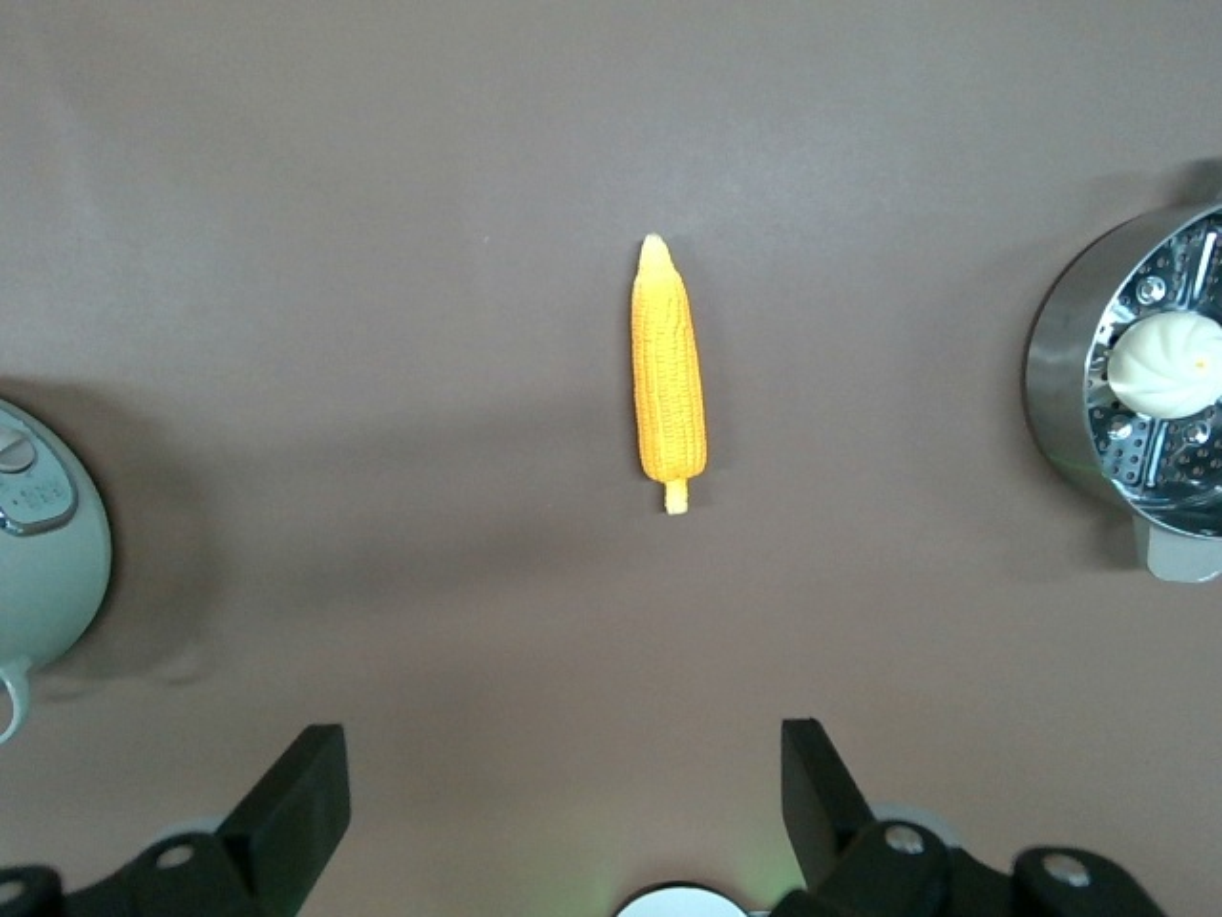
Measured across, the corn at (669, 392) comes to 4.6 centimetres.
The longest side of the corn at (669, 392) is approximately 20.8 centimetres.
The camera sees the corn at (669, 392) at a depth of 54.2 centimetres.
